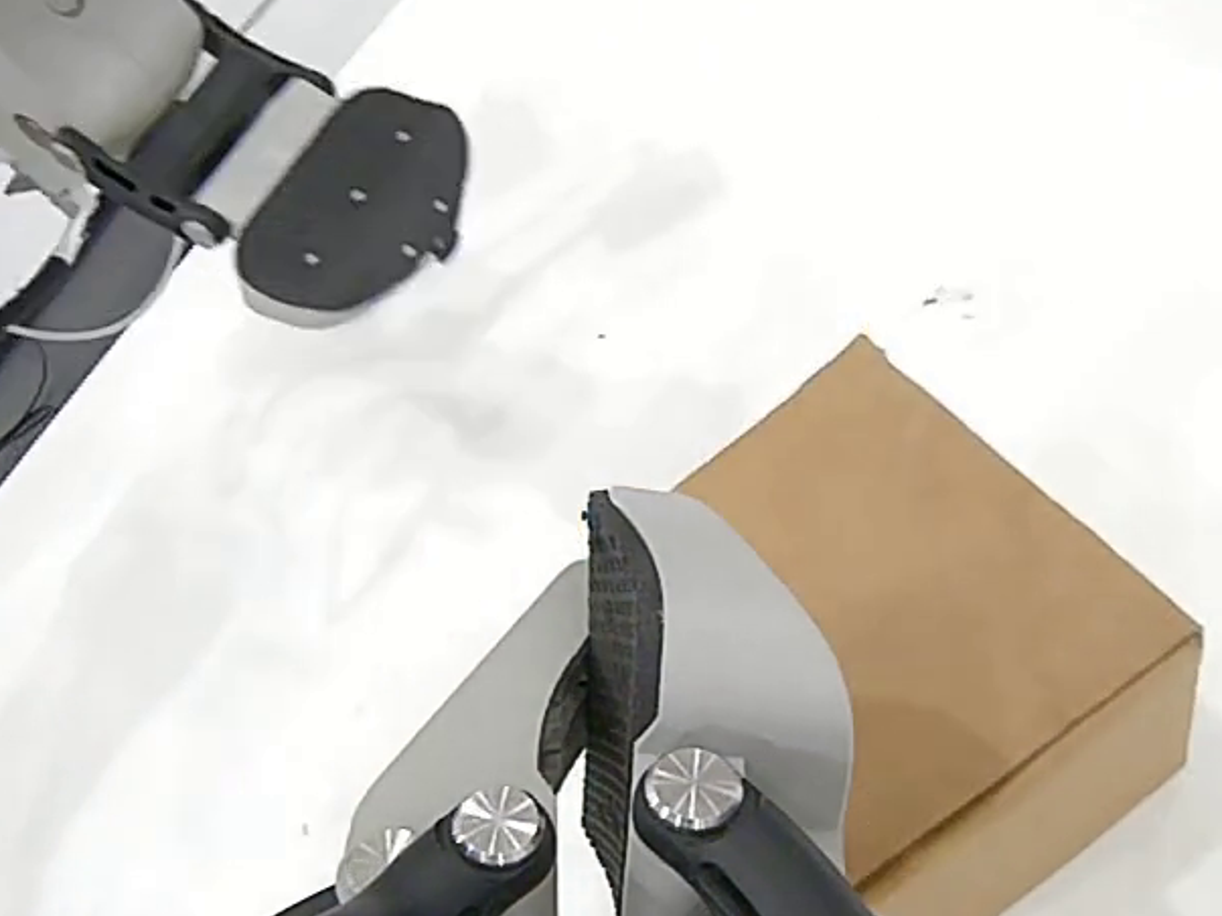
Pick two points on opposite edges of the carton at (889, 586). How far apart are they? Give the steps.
Physical size ≈ 10.9 cm
Edges: (757, 424), (1095, 838)
Apparent size = sqrt((1095 - 757)^2 + (838 - 424)^2) = 534 px
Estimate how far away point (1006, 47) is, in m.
0.297
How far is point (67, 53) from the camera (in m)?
0.198
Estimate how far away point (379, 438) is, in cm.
37.6
